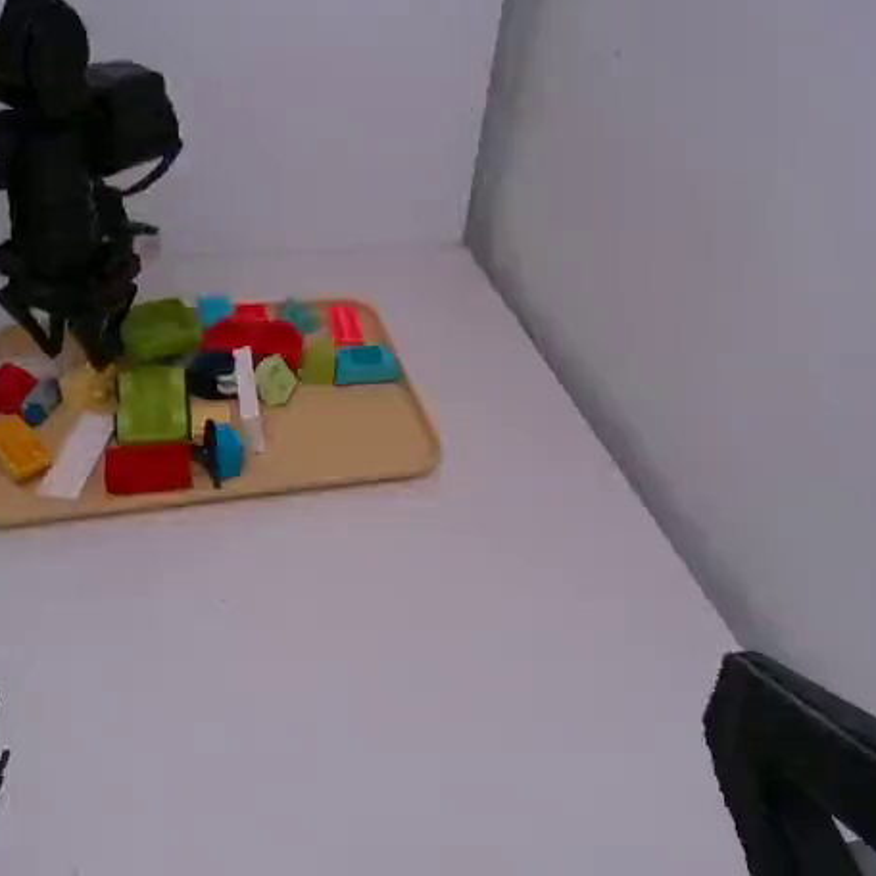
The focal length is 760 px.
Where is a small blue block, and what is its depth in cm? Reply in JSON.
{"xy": [362, 365], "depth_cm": 69.9}
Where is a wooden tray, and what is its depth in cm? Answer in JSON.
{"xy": [340, 435], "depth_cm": 65.0}
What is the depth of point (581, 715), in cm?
47.3
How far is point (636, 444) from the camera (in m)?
0.661
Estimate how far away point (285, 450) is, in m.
0.632
